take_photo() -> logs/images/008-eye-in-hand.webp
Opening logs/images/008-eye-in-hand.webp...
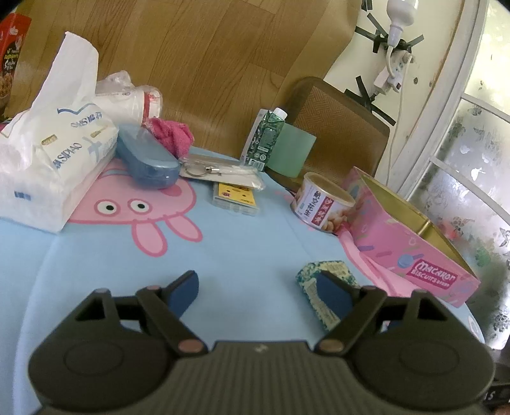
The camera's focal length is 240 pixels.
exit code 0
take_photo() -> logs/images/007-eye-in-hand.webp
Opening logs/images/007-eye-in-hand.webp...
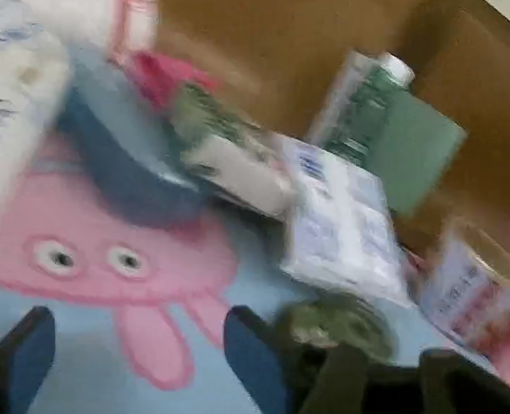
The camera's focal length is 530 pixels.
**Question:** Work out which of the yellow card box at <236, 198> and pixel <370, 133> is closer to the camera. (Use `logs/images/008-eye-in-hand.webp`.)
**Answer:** The yellow card box at <236, 198>

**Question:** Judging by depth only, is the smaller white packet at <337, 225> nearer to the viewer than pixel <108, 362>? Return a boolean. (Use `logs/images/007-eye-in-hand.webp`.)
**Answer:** False

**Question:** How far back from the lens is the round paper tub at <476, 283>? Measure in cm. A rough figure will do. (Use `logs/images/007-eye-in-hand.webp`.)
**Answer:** Approximately 29 cm

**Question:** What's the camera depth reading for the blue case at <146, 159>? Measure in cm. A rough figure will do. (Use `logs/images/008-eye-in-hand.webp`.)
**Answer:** Approximately 20 cm

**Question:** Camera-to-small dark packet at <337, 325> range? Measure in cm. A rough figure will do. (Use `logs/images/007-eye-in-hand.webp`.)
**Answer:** Approximately 23 cm

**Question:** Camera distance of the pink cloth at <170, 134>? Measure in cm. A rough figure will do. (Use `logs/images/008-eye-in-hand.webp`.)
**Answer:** Approximately 28 cm

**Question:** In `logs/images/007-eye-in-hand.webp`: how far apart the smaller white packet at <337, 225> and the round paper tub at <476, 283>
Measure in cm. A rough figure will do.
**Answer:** Approximately 10 cm

